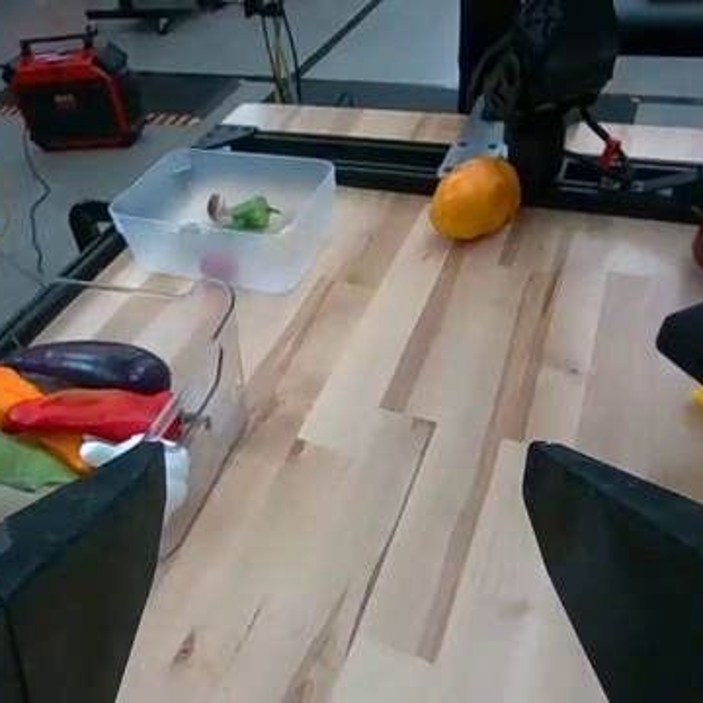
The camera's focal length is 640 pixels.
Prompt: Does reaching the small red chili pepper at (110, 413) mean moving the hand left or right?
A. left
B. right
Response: A

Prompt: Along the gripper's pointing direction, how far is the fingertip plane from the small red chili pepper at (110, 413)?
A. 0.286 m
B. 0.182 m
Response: A

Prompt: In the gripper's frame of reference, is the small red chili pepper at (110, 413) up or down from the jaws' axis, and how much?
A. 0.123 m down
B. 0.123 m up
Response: A

